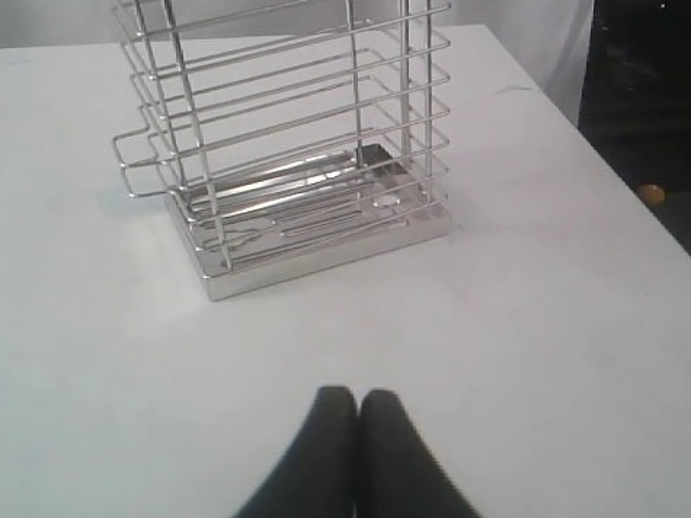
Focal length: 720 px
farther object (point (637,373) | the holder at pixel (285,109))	The holder at pixel (285,109).
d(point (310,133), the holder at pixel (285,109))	4.8 cm.
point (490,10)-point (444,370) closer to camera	Point (444,370).
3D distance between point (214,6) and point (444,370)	56.3 cm.
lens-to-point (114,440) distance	32.0 cm.
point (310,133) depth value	55.0 cm.
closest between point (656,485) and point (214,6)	Point (656,485).
